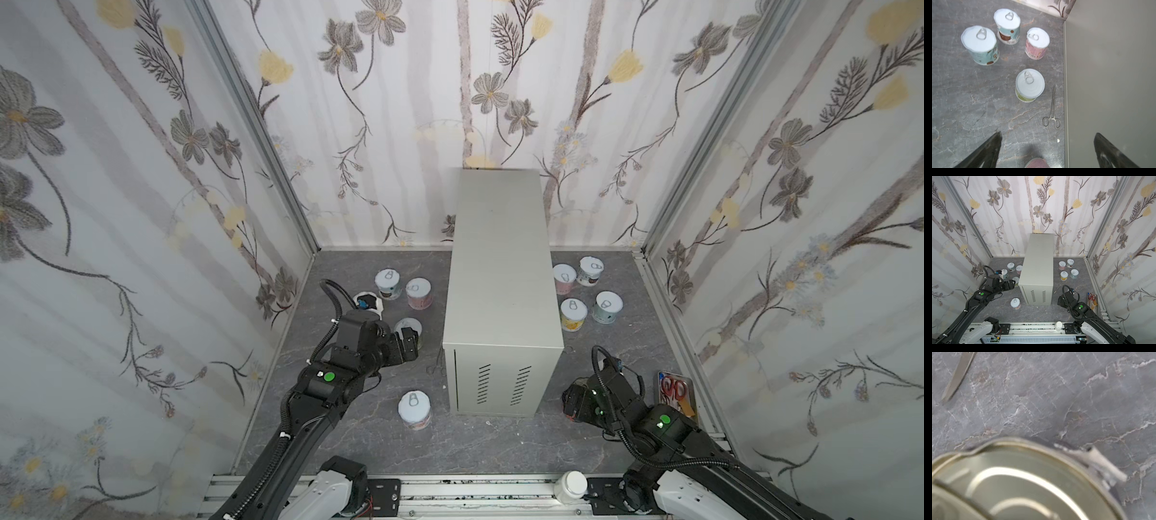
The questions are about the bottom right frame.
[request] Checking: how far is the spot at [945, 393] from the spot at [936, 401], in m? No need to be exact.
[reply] Approximately 0.01 meters.
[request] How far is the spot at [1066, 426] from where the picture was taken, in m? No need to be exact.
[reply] Approximately 0.16 meters.
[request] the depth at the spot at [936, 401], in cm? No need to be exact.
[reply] Approximately 19 centimeters.
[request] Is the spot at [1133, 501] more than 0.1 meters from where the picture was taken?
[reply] Yes.
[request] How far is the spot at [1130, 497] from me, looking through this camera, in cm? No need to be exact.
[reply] Approximately 15 centimeters.
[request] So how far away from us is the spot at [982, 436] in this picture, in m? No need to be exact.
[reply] Approximately 0.18 meters.
